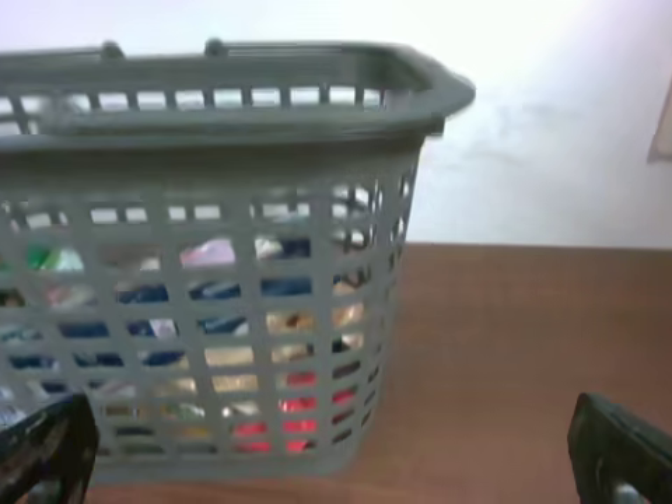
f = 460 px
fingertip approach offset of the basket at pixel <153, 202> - 4.2 inches.
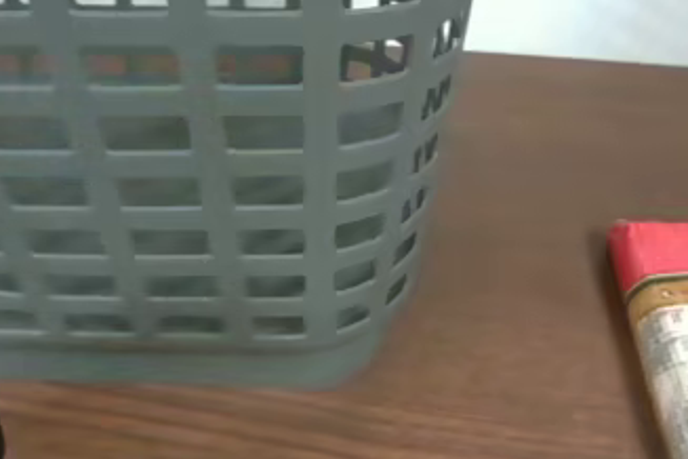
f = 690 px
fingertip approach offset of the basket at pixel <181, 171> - 4.6 inches.
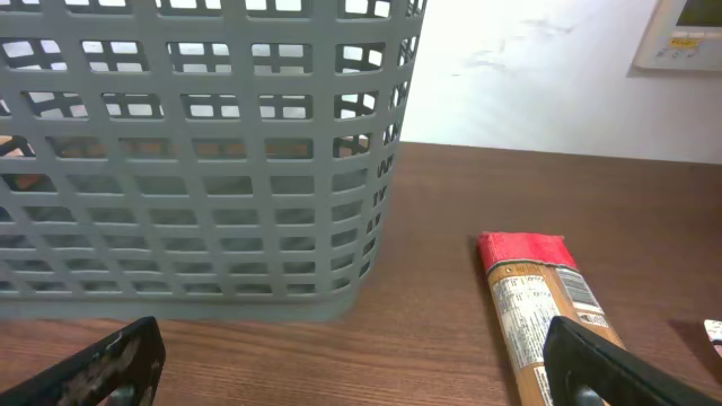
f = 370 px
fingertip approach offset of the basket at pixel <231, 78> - 3.9 inches.
